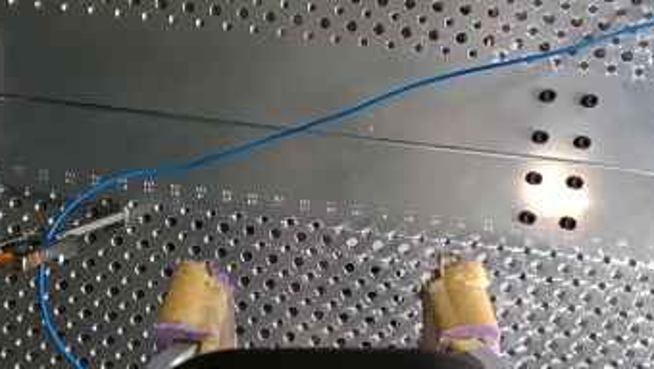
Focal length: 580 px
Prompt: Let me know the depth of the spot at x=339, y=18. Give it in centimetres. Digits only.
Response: 43

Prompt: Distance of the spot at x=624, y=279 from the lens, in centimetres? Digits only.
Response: 44

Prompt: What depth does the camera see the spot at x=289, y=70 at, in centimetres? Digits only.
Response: 43

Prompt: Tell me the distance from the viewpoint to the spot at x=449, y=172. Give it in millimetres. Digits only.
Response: 434

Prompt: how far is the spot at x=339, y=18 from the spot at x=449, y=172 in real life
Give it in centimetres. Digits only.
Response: 14

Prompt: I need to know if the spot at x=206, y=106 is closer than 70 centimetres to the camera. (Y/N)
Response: Y.

